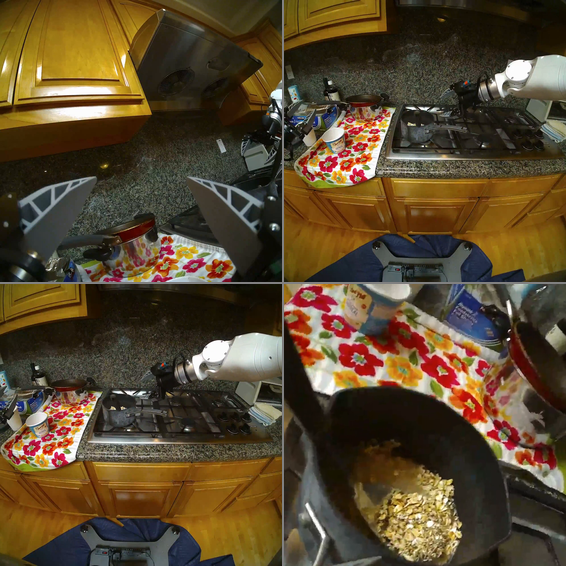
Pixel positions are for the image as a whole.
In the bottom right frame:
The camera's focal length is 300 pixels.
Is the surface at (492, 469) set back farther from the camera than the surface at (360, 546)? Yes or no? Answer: yes
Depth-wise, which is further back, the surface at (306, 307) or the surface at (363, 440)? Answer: It's the surface at (306, 307).
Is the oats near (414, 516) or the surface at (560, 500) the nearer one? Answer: Looks like the oats near (414, 516).
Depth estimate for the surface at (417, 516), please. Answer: 26.0 centimetres or so.
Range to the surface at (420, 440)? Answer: Its depth is about 28.9 centimetres.
